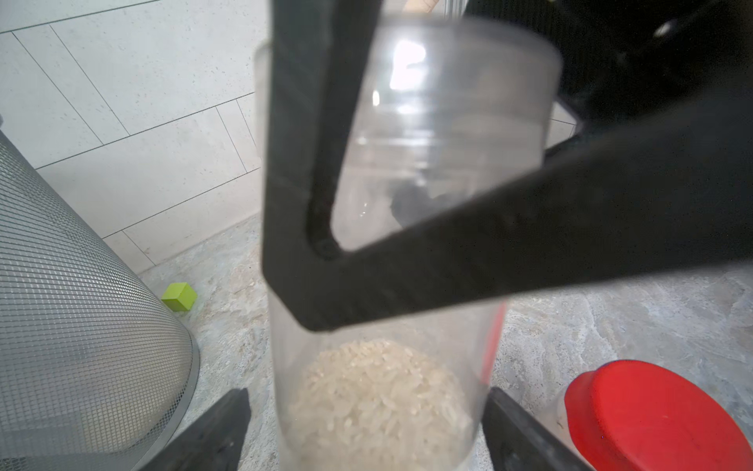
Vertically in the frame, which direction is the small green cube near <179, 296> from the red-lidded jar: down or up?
up
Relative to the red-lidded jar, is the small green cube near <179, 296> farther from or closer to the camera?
farther
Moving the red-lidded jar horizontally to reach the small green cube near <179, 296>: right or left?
left
